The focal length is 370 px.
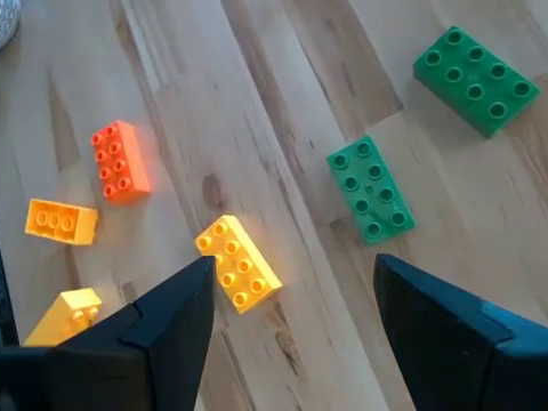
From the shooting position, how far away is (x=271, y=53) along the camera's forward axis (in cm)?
28.6

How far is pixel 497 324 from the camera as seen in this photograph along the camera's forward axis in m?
0.07

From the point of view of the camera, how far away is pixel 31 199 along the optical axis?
0.36 metres

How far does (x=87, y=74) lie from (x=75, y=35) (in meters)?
0.05

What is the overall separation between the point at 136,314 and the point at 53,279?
0.34 m

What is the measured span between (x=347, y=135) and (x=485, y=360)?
21.4 centimetres

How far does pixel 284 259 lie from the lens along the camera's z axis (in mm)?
269

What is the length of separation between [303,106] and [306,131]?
19 mm

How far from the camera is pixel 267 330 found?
26.9 cm

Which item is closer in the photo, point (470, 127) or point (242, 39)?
point (470, 127)

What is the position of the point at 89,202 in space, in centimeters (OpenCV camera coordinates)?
(-17.0, -0.3, 33.7)

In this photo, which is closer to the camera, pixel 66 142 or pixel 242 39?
pixel 242 39

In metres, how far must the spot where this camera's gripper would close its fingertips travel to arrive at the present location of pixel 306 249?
0.16

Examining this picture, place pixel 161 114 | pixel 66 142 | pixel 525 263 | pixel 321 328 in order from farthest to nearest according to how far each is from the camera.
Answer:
1. pixel 66 142
2. pixel 161 114
3. pixel 321 328
4. pixel 525 263

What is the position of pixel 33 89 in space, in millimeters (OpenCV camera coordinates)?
(-250, -121, 376)

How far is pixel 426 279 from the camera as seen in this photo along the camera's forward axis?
87mm

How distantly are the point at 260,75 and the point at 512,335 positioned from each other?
0.858ft

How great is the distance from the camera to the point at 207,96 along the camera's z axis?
303mm

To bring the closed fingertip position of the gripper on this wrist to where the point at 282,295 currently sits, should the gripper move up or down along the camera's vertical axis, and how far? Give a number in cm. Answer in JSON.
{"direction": "down", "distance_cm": 4.6}

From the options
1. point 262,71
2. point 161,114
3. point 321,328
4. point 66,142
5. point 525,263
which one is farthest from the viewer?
point 66,142

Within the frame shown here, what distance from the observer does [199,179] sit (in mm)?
299

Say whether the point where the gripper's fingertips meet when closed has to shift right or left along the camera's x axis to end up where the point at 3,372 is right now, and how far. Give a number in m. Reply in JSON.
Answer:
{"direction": "left", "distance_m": 0.034}

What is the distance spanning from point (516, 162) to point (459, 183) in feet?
0.11

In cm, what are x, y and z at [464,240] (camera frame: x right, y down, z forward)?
(11.7, 2.2, 23.1)

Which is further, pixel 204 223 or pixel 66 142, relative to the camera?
pixel 66 142

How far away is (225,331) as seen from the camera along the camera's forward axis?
0.28 meters

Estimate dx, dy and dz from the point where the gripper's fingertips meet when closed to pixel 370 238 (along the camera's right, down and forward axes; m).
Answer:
(0.051, 0.001, 0.119)
